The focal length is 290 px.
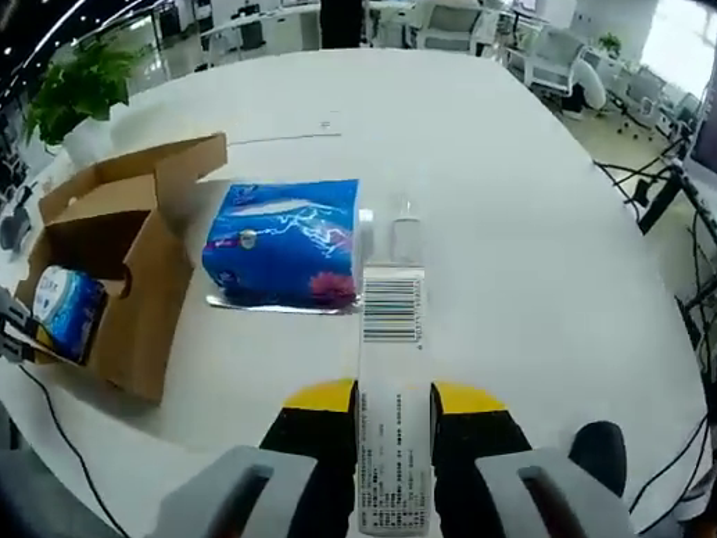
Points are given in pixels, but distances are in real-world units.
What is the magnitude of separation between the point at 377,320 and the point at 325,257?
9.7 centimetres

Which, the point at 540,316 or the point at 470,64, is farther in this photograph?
the point at 470,64

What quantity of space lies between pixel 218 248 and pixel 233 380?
0.110 meters

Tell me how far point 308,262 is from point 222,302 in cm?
10.7

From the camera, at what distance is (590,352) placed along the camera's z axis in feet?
0.666

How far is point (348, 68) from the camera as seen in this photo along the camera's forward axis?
620 millimetres

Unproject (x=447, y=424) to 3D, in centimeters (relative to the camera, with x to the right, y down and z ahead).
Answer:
(2.6, 4.8, 7.6)

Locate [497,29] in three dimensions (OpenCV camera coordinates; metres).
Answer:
(1.645, -2.957, 2.393)

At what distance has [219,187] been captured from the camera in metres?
0.358

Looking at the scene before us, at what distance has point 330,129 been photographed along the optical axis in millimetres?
425

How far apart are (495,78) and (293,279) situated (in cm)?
76.5

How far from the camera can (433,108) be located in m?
0.465

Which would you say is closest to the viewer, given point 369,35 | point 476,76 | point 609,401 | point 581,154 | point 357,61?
point 609,401

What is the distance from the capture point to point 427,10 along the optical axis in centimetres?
140.0

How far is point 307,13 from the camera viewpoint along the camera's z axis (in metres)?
2.025

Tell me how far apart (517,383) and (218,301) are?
0.276m

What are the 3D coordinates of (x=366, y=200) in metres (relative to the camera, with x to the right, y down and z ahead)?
(0.009, -0.078, 0.326)

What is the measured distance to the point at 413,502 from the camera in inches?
3.28

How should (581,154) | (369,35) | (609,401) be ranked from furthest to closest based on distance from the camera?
1. (369,35)
2. (581,154)
3. (609,401)

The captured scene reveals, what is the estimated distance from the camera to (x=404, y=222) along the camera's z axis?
266 millimetres

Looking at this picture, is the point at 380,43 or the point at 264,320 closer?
the point at 264,320

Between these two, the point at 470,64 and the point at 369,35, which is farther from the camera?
the point at 369,35
